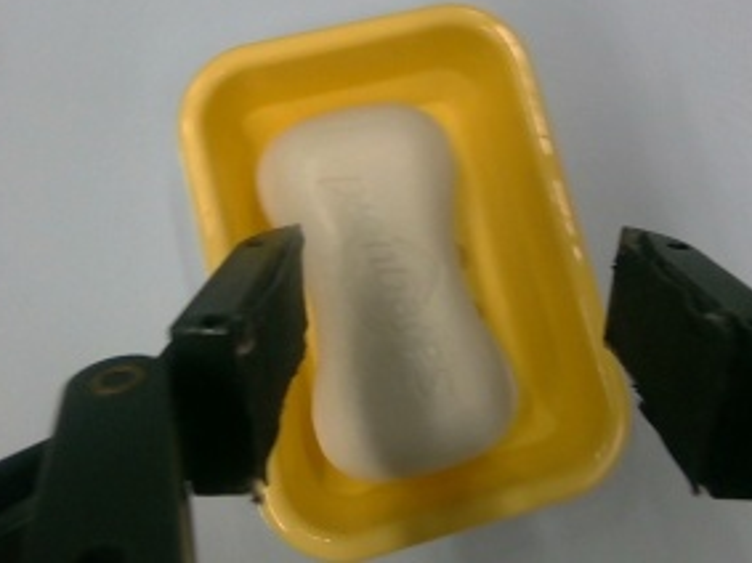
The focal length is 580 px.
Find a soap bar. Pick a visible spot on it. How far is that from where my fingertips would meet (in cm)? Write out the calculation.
Where the fingertips would meet: at (446, 277), depth ≈ 11.2 cm
Soap bar: at (357, 176), depth ≈ 13.7 cm
Forward = object depth - fingertip depth = 13.7 - 11.2 = 2.5 cm
Right of the fingertips ≈ -1.9 cm
Down from the fingertips ≈ -2.2 cm
Straight-line distance = √(forward² + right² + down²) = √(2.5² + (-1.9)² + (-2.2)²) = 3.8 cm
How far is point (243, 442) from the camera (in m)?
0.07
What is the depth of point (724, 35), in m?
0.20
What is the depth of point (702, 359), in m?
0.07
